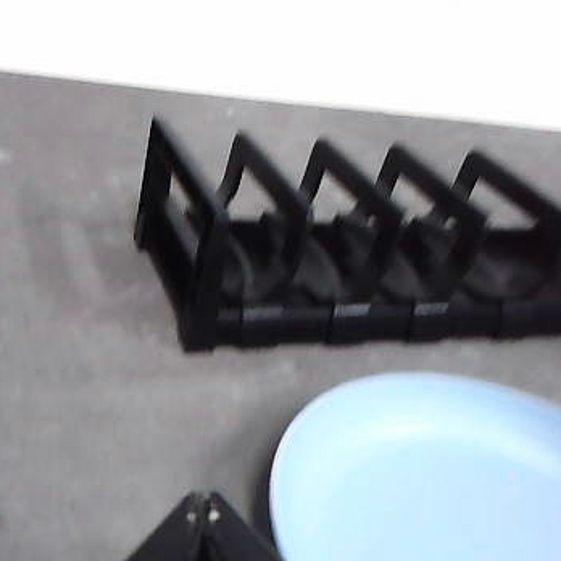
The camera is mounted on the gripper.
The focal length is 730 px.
Is the black plate rack at x=371, y=273 right of the gripper or left of it?
Answer:
Right.
Tell the distance of the fingers tips to the blue plate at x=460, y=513.
Answer:
8.3 inches.
